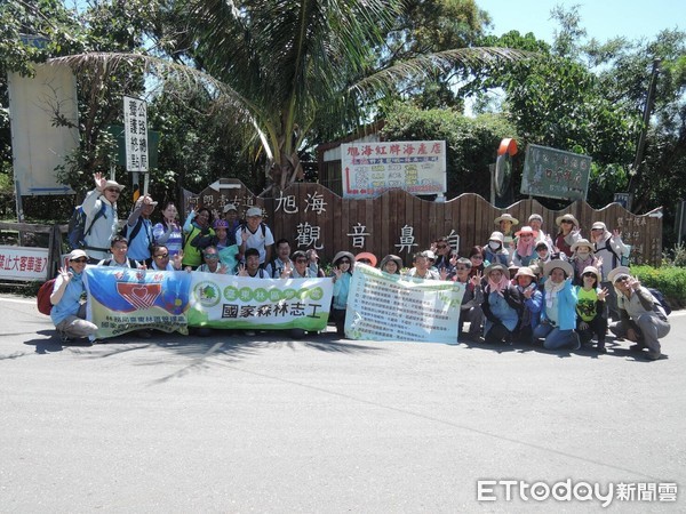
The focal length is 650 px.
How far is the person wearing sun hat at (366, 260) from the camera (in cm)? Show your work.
Edge pixels: (355, 255), (377, 262)
Physical span ~ 34.7 cm
Span in the image = sqrt((377 - 355)**2 + (262 - 255)**2) = 23 px
Distance from the camera = focal length * physical span / span in the image = 650 * 34.7 / 23 = 980.7 cm
